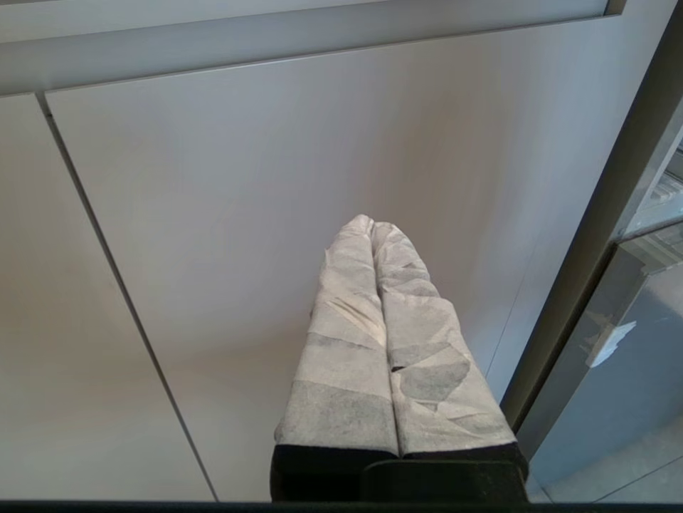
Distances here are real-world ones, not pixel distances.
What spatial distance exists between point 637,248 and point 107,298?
624 millimetres

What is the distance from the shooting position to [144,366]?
452 millimetres

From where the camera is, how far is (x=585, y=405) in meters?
0.84

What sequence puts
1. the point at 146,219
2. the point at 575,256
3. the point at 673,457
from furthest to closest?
the point at 673,457 → the point at 575,256 → the point at 146,219

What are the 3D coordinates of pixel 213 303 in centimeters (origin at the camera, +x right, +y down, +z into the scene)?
(-12.2, 4.3, 43.6)

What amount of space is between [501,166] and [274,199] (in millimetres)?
239

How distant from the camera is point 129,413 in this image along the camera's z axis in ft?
1.60

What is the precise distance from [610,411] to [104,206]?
0.97m

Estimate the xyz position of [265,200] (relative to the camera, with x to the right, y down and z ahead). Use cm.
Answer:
(-6.5, -4.7, 38.8)

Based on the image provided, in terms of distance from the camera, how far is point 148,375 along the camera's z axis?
463 millimetres

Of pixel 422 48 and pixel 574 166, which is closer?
pixel 422 48

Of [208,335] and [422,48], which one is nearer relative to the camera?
[422,48]

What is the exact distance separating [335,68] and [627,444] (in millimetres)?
1300

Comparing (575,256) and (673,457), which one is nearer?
(575,256)

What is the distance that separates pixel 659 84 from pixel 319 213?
15.48 inches

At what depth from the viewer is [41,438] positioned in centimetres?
45.7

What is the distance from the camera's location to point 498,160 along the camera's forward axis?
475 millimetres

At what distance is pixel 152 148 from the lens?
0.32 meters

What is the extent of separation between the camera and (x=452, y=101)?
0.41 m

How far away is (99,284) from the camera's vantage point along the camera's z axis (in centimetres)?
37.2

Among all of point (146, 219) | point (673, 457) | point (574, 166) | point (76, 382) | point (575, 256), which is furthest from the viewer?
point (673, 457)

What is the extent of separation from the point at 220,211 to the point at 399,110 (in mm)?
168

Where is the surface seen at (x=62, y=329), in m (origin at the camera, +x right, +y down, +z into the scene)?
(-0.235, 0.061, 0.384)
